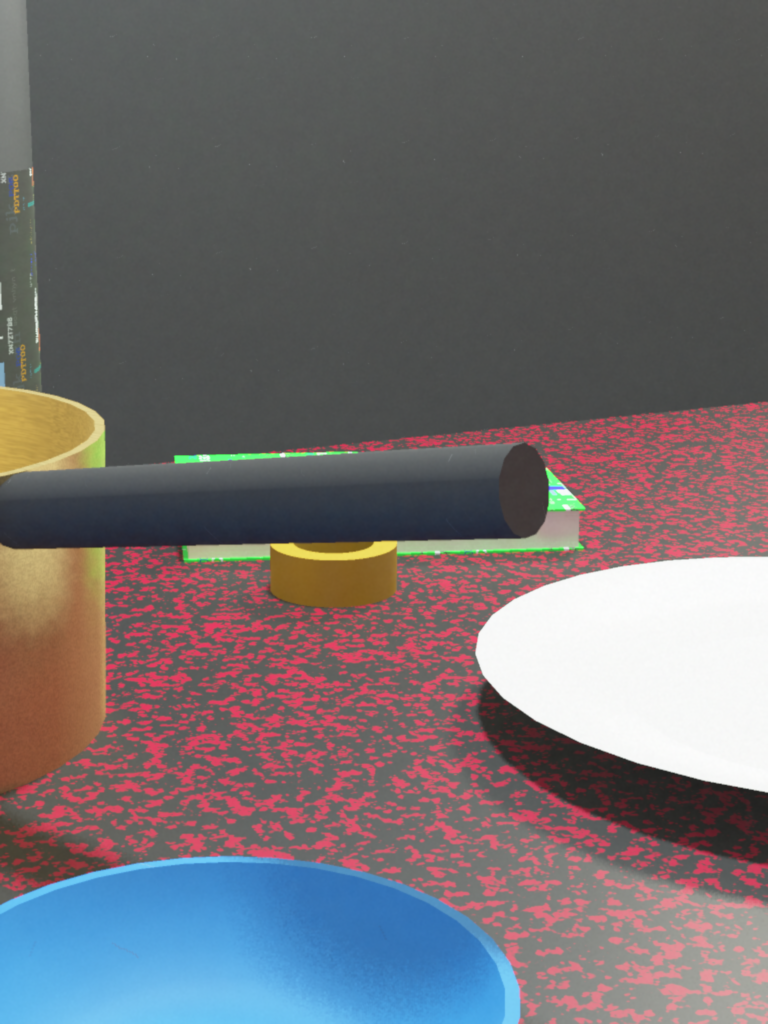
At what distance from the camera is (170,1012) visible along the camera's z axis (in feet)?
1.353

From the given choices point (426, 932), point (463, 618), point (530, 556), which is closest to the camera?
point (426, 932)

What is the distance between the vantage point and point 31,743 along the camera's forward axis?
0.544 m

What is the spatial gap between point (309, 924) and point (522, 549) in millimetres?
377

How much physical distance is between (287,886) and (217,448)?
0.769 metres

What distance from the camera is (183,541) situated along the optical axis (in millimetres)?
479

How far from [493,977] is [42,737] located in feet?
0.671

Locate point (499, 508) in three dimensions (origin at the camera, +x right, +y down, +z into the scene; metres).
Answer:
(0.026, -0.001, 0.414)

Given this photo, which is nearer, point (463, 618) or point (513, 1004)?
point (513, 1004)

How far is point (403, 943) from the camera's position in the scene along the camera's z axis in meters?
0.417

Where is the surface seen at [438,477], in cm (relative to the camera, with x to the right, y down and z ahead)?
(1.3, -0.8, 42.4)

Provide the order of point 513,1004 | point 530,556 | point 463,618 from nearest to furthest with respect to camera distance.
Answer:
point 513,1004
point 463,618
point 530,556

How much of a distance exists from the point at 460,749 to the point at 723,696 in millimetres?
96

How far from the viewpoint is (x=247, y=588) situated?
2.411 feet

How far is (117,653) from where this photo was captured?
658 mm

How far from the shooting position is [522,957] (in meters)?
0.446

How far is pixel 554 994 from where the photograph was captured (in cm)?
43.0

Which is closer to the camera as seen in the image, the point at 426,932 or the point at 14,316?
the point at 426,932

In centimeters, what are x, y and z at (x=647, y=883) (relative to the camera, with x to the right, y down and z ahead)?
(6.9, 9.8, 48.6)

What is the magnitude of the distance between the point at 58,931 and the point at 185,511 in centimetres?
11.1

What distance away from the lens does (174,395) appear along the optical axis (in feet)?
3.825

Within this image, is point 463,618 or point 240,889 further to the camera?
point 463,618

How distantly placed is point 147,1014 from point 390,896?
6.0cm
